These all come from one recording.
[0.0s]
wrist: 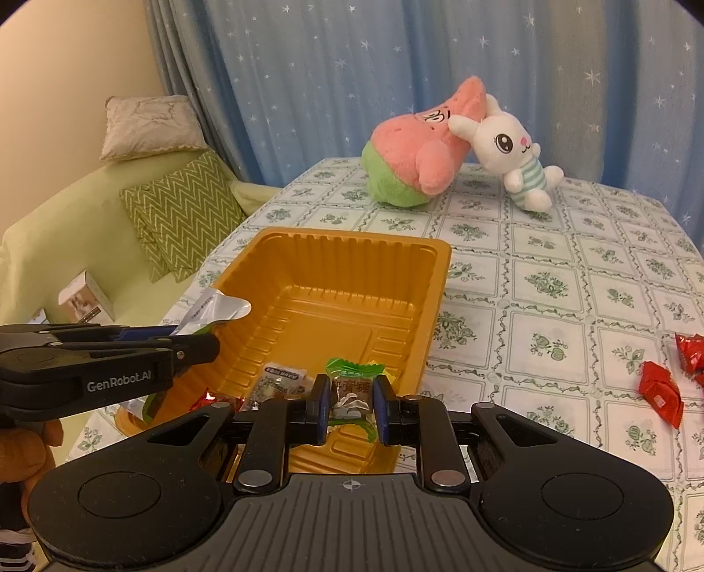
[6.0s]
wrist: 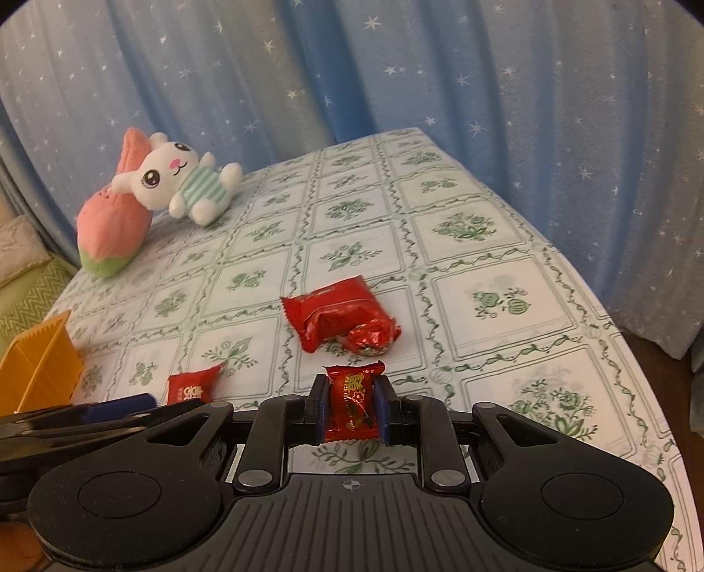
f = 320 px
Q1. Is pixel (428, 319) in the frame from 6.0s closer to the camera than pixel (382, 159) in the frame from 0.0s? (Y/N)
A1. Y.

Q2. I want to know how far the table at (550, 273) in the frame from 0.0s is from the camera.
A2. Approx. 336 millimeters.

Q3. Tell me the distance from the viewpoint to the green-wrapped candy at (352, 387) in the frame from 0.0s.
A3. Approx. 133 millimeters.

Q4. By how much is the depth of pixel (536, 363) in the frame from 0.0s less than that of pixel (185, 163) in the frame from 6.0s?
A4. 148 millimeters.

